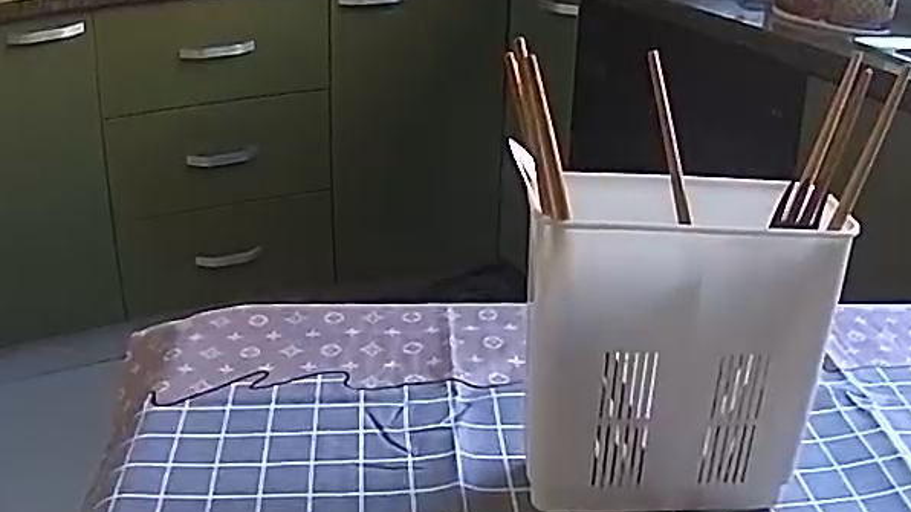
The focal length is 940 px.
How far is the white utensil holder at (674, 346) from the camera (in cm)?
43.5
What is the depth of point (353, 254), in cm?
208.3
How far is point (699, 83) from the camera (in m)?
1.462
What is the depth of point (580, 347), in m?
0.416
